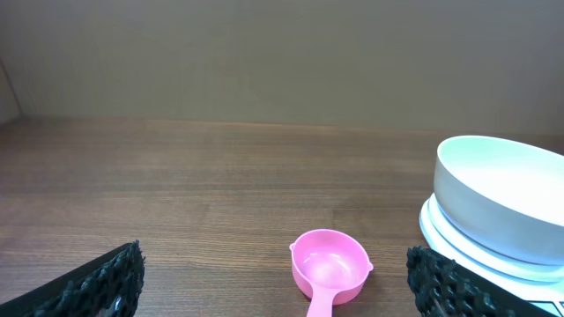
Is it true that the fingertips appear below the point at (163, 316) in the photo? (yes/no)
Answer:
no
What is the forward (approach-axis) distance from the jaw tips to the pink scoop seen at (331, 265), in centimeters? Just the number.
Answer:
14.5
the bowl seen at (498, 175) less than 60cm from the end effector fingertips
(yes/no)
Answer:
yes
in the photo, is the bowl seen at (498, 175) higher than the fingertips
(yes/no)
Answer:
yes
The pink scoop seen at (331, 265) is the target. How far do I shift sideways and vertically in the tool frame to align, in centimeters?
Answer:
5.1 right, 15.5 down
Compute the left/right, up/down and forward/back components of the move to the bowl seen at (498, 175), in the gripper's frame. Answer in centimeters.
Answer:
26.9 right, 10.1 down, 23.7 forward
